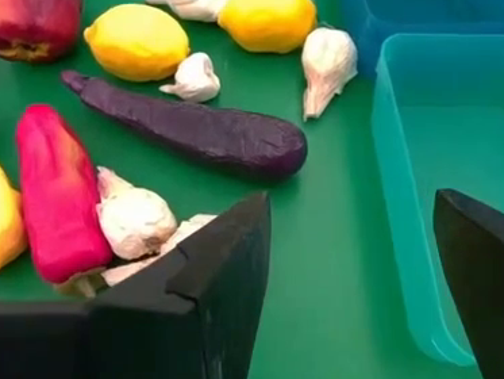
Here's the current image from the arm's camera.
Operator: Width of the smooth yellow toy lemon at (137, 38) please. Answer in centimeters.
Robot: 5.6 cm
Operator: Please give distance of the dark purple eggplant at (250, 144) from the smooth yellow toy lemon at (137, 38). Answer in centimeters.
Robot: 10.9 cm
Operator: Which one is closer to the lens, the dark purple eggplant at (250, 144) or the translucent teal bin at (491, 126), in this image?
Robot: The dark purple eggplant
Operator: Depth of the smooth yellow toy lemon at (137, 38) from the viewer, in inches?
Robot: 11.4 in
